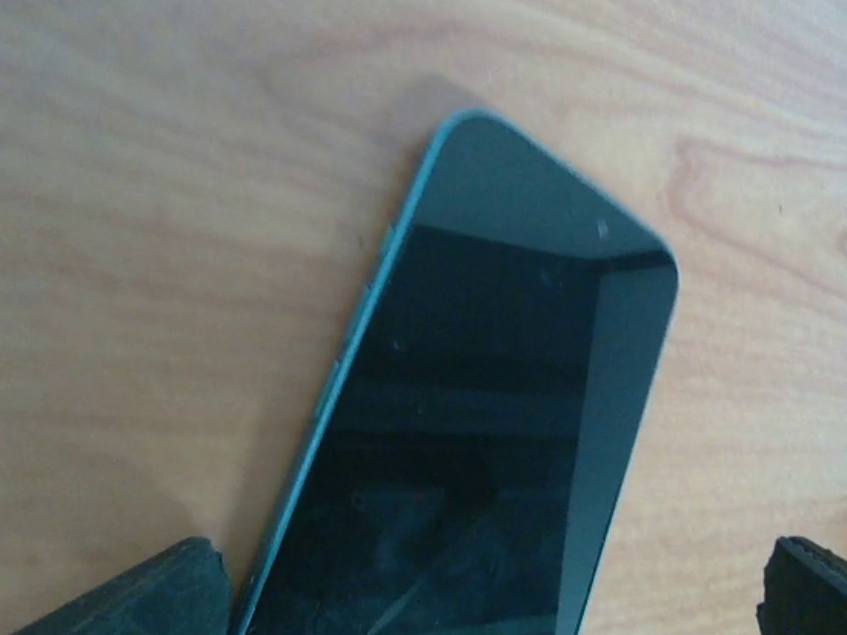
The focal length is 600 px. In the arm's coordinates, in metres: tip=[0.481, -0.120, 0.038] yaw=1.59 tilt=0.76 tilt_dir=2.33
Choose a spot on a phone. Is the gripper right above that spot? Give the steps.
Phone: at (418, 588)
Where the gripper would land: (419, 543)
Gap right in the picture: about 0.001 m
Gap up in the picture: about -0.008 m
Picture right, in the arm's axes = (cos(yaw), sin(yaw)) = (cos(1.59), sin(1.59)) = (-0.019, 1.000)
Picture up, in the arm's axes = (-sin(yaw), cos(yaw)) = (-1.000, -0.019)
Move = gap right * picture right + gap up * picture up = 0.001 * (-0.019, 1.000) + (-0.008) * (-1.000, -0.019) = (0.008, 0.001) m
Target = tip + move = (0.481, -0.120) + (0.008, 0.001) = (0.489, -0.119) m
Distance to move = sqrt(0.008^2 + 0.001^2) = 0.008 m
Lined up (within 0.02 m)? 0.008 < 0.02, so yes
